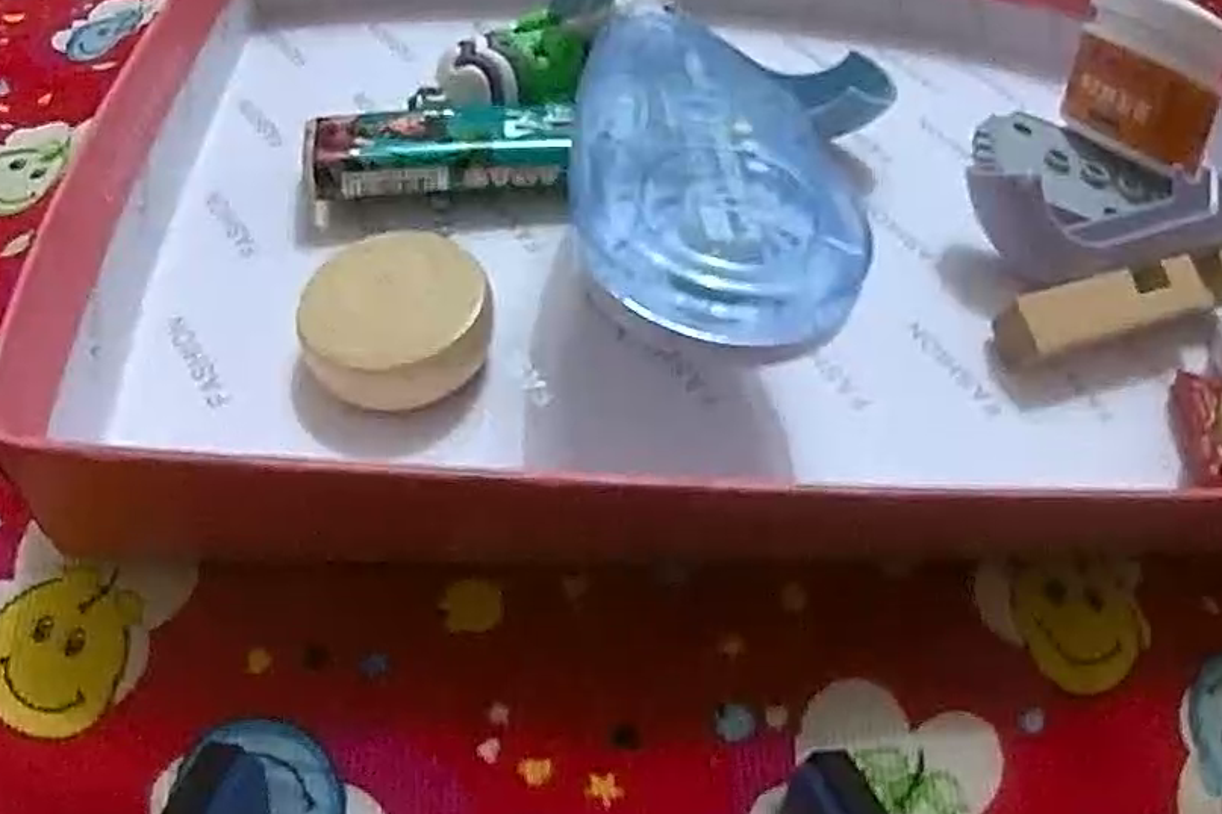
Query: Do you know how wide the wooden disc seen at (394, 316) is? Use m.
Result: 0.030 m
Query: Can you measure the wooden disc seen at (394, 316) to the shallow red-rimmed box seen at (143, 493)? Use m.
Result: 0.048 m
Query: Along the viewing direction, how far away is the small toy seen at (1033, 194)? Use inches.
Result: 6.0 in
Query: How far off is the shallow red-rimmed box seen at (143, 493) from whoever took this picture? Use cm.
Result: 11.0 cm
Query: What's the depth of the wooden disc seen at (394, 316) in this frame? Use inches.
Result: 5.4 in
